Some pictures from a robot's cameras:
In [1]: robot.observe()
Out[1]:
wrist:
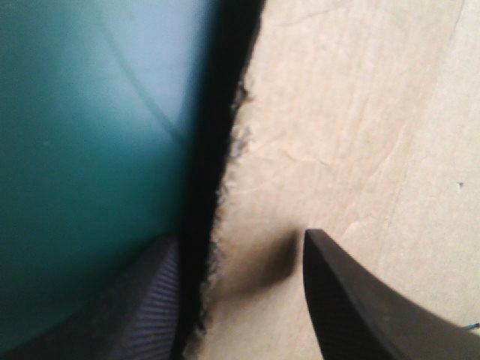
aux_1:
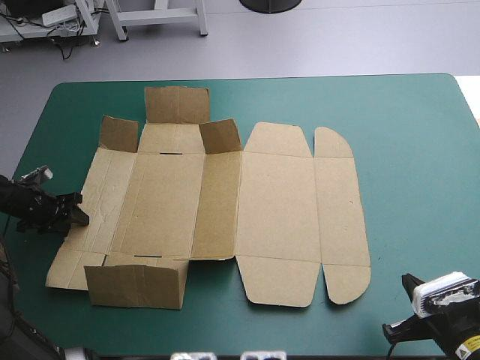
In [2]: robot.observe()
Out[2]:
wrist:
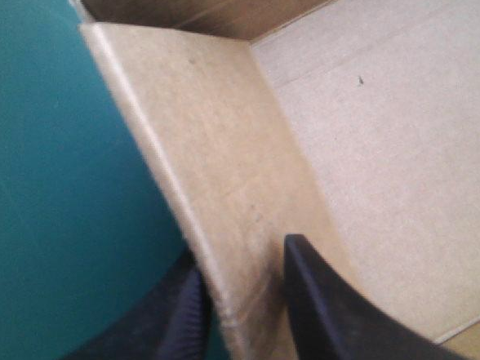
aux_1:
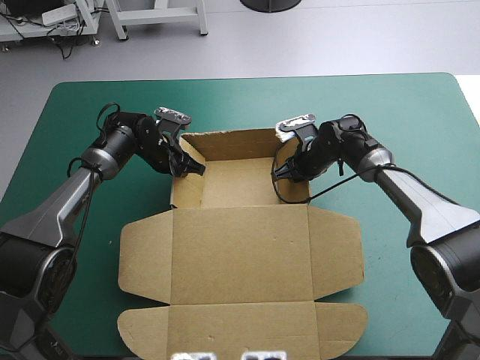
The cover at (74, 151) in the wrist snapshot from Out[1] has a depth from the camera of 100mm.
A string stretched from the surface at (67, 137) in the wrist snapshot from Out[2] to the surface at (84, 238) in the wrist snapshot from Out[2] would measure 48mm.
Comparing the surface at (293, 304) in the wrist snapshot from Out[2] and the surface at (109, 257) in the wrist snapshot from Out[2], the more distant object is the surface at (109, 257) in the wrist snapshot from Out[2].
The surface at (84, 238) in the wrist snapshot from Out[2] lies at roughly 193mm from the camera.
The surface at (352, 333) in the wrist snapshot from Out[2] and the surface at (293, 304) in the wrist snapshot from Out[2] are 36mm apart.
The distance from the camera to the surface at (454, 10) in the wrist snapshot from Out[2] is 184mm.
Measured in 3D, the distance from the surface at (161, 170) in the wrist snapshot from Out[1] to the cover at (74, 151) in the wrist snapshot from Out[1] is 25mm.
